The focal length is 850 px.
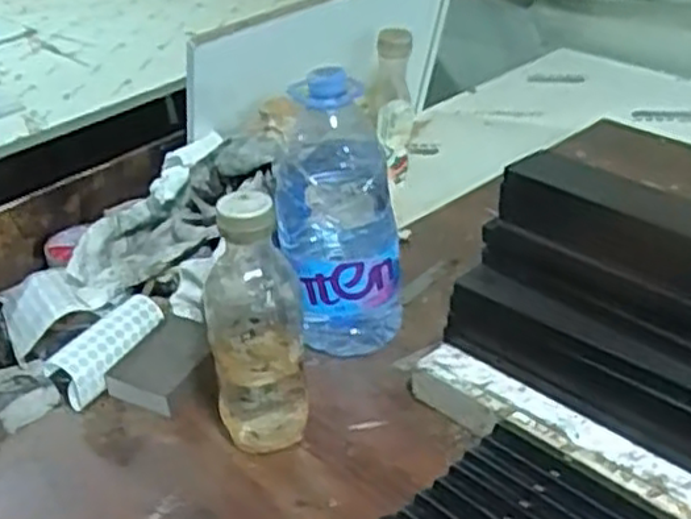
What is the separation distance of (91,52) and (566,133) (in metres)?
0.837

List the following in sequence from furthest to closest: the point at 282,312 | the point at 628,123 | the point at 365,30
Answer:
the point at 628,123, the point at 365,30, the point at 282,312

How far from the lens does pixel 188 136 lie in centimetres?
94.5

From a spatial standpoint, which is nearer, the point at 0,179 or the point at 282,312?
the point at 282,312

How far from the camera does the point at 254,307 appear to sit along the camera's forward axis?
612mm

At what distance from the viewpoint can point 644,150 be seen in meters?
1.053

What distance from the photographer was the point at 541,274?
61.4 cm

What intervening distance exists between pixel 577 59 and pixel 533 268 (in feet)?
2.597

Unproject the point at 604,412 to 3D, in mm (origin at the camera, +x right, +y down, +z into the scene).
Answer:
(187, 111, 629)

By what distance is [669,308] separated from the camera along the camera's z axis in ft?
1.793

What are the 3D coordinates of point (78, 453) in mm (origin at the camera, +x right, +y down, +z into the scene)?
(-217, 158, 684)

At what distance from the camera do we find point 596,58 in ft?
4.253

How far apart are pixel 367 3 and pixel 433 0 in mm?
109

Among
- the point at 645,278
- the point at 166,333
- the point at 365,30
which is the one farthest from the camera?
the point at 365,30

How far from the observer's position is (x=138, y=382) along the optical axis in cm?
73.8

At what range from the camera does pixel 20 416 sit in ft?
2.433

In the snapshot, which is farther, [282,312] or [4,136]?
[4,136]

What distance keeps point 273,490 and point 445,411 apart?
152 mm

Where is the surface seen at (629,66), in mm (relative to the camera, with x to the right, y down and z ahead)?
(404, -275, 1242)

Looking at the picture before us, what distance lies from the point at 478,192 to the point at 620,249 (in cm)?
40.8

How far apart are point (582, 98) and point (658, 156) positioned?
0.526 feet

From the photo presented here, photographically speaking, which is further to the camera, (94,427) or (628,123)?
(628,123)

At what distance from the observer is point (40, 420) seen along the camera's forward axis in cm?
72.4
